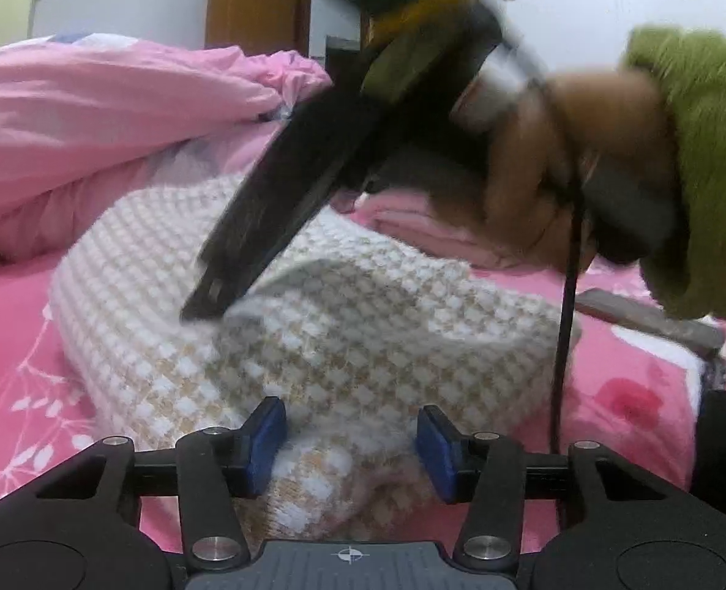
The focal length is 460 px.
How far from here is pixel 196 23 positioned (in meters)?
1.96

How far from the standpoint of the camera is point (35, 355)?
29.0 centimetres

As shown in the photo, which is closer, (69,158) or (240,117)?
(69,158)

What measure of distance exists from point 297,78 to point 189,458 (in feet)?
3.39

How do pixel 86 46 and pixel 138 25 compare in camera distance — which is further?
pixel 138 25

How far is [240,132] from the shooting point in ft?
2.59

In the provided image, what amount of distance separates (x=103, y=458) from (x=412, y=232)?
2.062 feet

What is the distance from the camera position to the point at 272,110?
0.87 m

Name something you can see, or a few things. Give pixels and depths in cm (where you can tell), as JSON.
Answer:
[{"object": "beige-and-white checked knit garment", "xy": [351, 335]}, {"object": "green-cuffed sleeve", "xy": [718, 175]}, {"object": "bunched pink duvet", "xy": [44, 139], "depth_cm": 46.0}]

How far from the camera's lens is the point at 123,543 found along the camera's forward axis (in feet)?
0.19

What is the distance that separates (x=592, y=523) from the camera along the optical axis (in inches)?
2.53

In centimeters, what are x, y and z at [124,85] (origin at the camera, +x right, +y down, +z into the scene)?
(-33.1, -29.9, 53.2)

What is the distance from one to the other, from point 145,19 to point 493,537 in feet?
8.24

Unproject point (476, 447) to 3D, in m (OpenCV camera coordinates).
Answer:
(0.028, 0.036, 0.104)

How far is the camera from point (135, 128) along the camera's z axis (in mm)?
585

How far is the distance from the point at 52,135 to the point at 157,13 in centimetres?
194.3

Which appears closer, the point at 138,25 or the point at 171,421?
the point at 171,421

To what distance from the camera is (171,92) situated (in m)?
0.60
